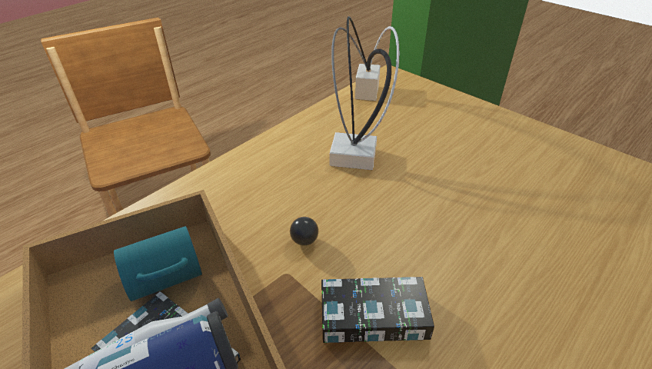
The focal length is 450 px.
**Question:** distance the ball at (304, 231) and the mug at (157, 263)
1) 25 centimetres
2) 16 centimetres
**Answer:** 1) 25 centimetres

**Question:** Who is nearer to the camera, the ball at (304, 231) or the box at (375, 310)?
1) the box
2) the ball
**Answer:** 1) the box

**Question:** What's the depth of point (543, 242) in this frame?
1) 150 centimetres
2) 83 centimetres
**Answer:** 2) 83 centimetres

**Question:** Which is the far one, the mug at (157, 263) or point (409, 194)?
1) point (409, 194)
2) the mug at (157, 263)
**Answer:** 1) point (409, 194)

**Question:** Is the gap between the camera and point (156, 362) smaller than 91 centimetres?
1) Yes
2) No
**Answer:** 1) Yes

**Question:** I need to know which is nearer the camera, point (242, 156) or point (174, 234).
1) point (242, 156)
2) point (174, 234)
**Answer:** 2) point (174, 234)

